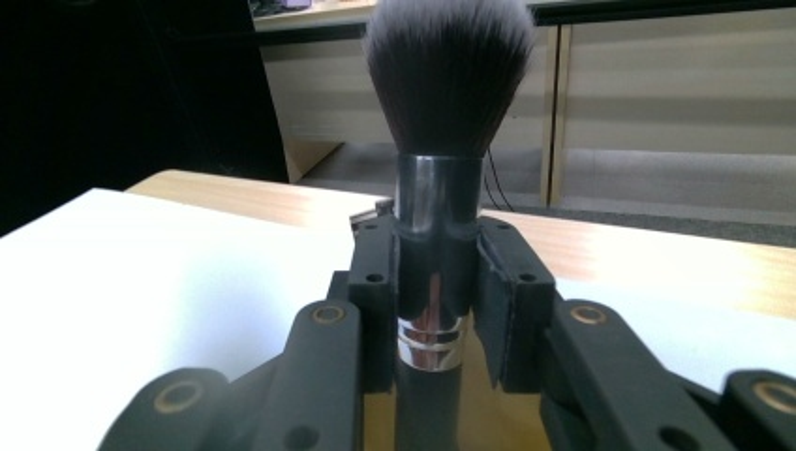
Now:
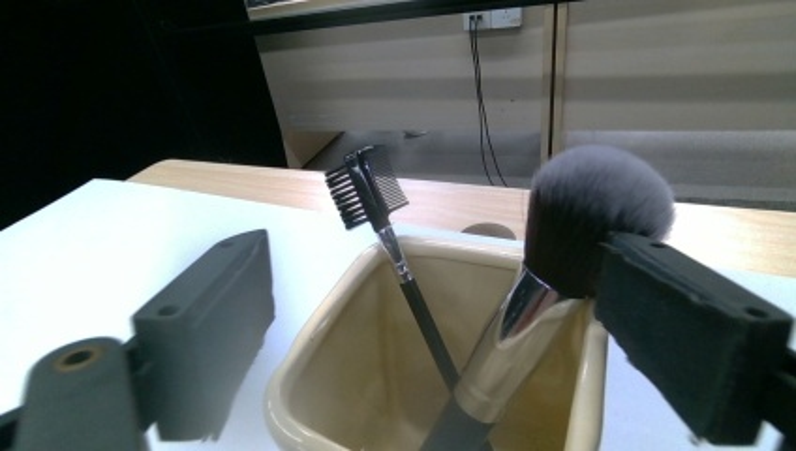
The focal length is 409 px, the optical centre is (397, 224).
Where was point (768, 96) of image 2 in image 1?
[768, 121]
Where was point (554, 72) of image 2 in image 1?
[557, 90]
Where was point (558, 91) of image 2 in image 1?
[560, 109]
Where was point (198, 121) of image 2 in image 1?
[199, 128]
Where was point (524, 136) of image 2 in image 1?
[525, 152]
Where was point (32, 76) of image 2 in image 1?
[35, 80]
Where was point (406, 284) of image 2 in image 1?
hidden
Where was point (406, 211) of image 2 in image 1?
hidden
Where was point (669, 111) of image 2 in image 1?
[670, 133]
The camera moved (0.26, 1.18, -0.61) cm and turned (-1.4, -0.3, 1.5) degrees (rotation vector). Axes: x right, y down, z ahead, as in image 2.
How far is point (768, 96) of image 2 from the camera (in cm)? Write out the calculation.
Match in image 1: (768, 121)
Lens distortion: small
Without the rotation = (768, 121) rotated by (1.4, 0.3, -1.5) degrees = (771, 100)
Disparity in y = 100 - 96 = 4 px, too small to triangulate
Depth: about 110.4 cm
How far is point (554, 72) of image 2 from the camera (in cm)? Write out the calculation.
Match in image 1: (557, 90)
Lens distortion: small
Without the rotation = (557, 90) rotated by (1.4, 0.3, -1.5) degrees = (557, 74)
Disparity in x = 557 - 554 = 3 px, too small to triangulate
Depth: about 127.0 cm
